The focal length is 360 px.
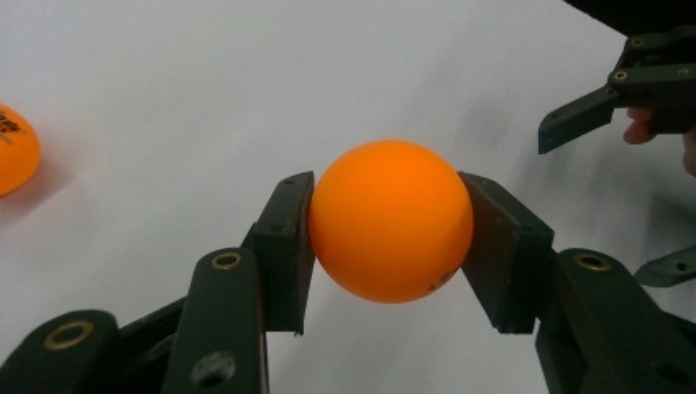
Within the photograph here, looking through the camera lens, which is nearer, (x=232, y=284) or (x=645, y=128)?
(x=232, y=284)

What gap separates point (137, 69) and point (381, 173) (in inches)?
7.29

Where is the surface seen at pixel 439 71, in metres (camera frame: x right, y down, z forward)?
(0.066, -0.089, 0.253)

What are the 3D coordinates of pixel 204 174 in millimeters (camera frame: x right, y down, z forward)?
(-72, -11, 179)

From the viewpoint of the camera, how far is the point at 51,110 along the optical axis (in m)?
0.175

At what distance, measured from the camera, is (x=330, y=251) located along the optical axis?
8.2 centimetres

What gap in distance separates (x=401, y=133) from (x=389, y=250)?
0.515 feet

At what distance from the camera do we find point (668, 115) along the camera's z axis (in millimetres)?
175

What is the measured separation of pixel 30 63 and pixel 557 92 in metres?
0.339

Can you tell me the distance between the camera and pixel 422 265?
0.245 ft

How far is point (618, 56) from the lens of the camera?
1.016ft

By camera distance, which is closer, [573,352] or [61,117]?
[573,352]

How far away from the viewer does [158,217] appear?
16.5cm

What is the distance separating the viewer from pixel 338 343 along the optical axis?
15.8 cm

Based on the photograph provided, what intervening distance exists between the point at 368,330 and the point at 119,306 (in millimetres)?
107

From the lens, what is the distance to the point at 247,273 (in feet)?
0.218

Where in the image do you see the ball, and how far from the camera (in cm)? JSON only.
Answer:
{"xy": [391, 220], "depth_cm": 7.4}

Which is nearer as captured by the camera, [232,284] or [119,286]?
[232,284]
